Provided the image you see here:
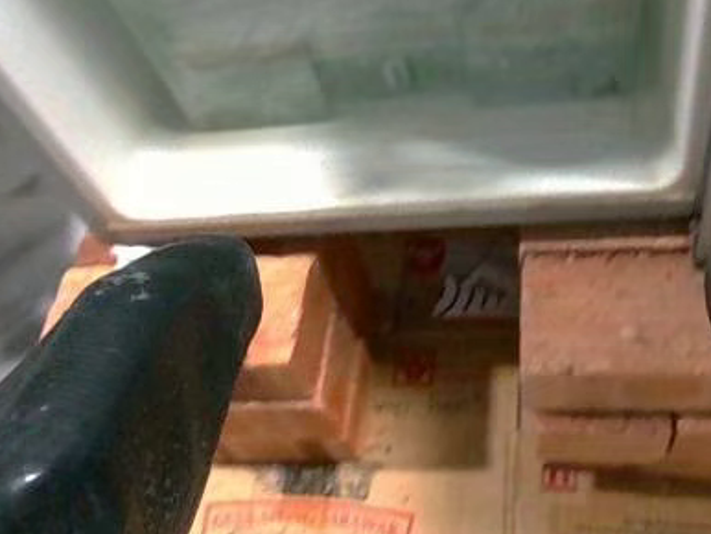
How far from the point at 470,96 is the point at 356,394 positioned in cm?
28.1

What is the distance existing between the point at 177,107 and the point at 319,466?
0.332m

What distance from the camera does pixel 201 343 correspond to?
8.3 cm

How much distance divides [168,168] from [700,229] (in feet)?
1.265

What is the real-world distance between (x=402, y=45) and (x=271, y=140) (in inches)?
5.10

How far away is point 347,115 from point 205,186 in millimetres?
118

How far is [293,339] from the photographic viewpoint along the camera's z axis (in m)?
0.536

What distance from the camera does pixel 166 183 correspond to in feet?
1.890

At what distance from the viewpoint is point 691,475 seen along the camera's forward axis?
56.1cm

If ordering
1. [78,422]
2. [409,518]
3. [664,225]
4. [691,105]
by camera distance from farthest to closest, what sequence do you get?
[409,518] > [664,225] > [691,105] > [78,422]

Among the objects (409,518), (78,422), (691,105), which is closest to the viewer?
(78,422)

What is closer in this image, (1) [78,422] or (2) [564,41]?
(1) [78,422]

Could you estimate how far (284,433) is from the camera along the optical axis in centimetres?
63.4

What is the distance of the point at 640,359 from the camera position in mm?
457

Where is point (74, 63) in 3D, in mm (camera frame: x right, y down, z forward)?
(-186, -137, 515)

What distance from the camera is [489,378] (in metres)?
0.682

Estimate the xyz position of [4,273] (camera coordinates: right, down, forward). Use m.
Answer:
(-0.411, 0.006, 0.933)

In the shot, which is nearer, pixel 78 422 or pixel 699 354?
pixel 78 422

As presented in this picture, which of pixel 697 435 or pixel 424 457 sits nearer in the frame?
pixel 697 435

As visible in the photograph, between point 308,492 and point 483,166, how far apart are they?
33.7 cm

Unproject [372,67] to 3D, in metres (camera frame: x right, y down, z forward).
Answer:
(0.013, -0.143, 0.528)

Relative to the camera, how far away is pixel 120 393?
0.066 meters

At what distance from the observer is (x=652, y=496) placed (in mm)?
584
